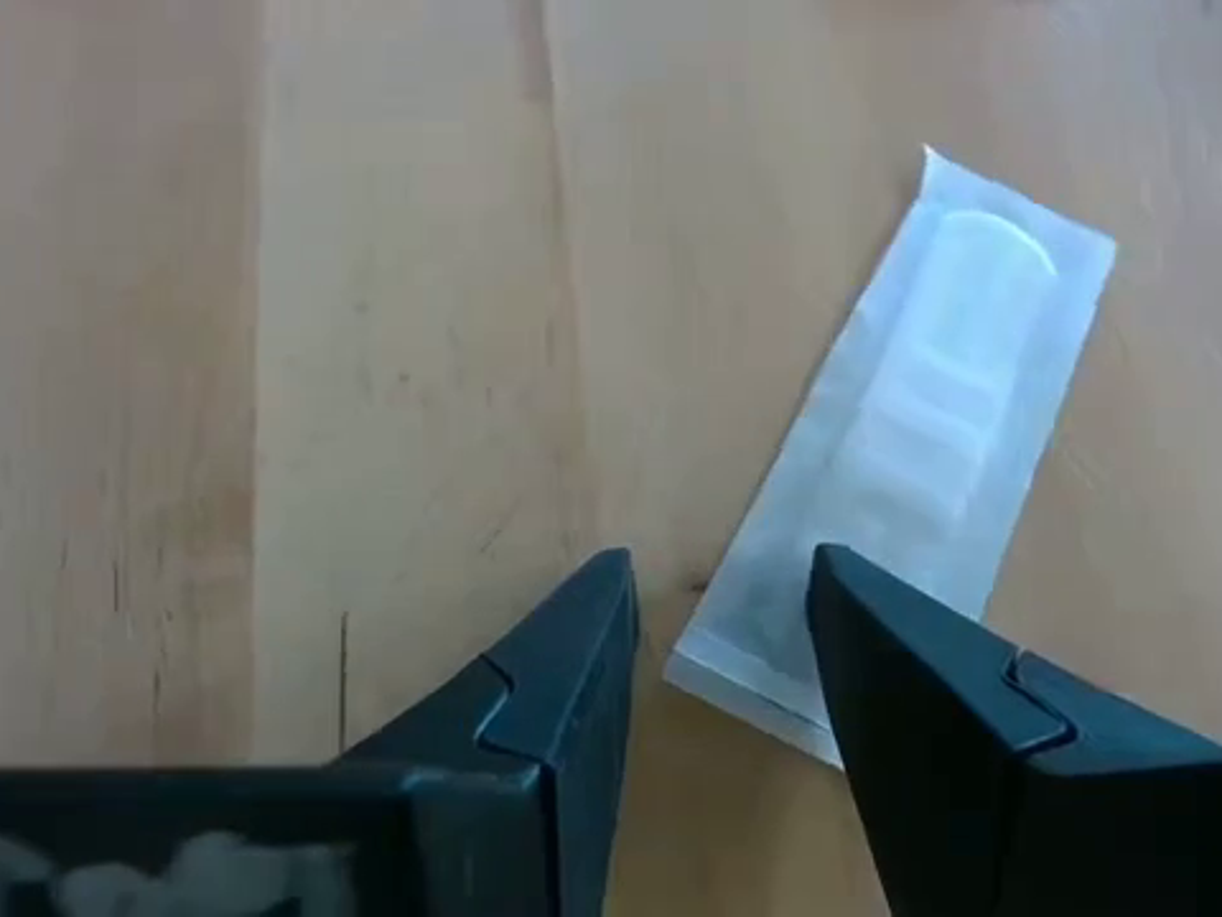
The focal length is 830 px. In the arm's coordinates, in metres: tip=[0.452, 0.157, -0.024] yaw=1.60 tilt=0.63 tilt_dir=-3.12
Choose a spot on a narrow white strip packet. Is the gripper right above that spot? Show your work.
Narrow white strip packet: pixel (902, 472)
Spot straight below the gripper: (742, 594)
Gap right in the picture ≈ 0.017 m
Gap up in the picture ≈ 0.011 m
Picture right, in the arm's axes = (cos(yaw), sin(yaw)) = (cos(1.60), sin(1.60)) = (-0.029, 1.000)
Picture up, in the arm's axes = (-sin(yaw), cos(yaw)) = (-1.000, -0.029)
Move = gap right · picture right + gap up · picture up = 0.017 · (-0.029, 1.000) + 0.011 · (-1.000, -0.029) = (-0.011, 0.017) m
Target = tip + move = (0.452, 0.157) + (-0.011, 0.017) = (0.441, 0.174) m
Length of the move = √((-0.011)² + 0.017²) = 0.02025 m
Lined up (within 0.02 m)? 0.02025 ≥ 0.02, so no
